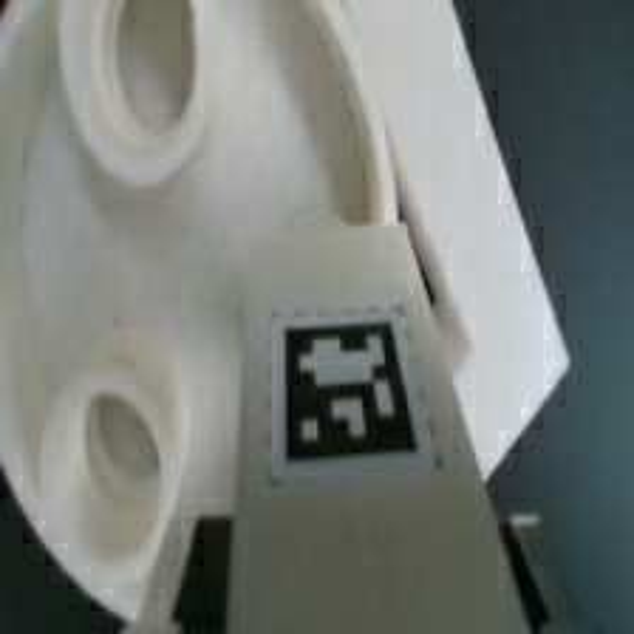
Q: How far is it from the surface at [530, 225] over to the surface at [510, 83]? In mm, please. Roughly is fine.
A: Approx. 26 millimetres.
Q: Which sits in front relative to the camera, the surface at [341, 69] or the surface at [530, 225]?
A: The surface at [341, 69].
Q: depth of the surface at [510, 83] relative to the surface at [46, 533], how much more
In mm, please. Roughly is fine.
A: Approx. 25 millimetres.
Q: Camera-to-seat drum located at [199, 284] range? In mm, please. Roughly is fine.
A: Approx. 127 millimetres.
